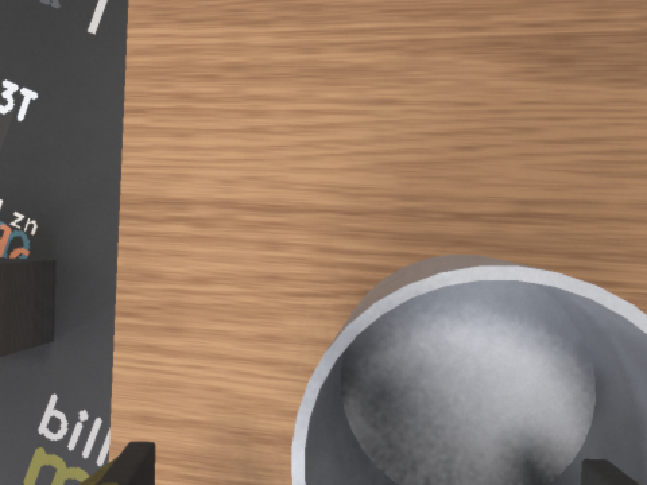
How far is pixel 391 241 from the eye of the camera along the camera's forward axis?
0.203m

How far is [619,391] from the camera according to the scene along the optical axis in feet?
0.551

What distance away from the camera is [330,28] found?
0.673ft

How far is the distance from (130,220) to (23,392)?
0.290 feet

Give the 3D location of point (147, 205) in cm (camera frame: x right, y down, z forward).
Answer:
(-7.0, -1.5, 21.6)

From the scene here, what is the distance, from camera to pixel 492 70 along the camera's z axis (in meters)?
0.197

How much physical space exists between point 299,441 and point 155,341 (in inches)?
4.28

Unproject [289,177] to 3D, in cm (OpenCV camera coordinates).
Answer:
(-1.3, -2.5, 20.8)

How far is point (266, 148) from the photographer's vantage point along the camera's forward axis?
0.209 metres

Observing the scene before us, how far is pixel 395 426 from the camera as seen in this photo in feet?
0.653

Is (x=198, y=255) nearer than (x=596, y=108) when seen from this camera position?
No

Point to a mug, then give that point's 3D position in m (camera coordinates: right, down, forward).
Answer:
(503, 385), at (0.062, 0.050, 0.194)

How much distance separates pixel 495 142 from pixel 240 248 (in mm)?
101

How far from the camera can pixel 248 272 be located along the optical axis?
210mm

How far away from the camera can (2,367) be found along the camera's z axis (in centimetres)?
22.8

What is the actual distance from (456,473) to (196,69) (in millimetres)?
178
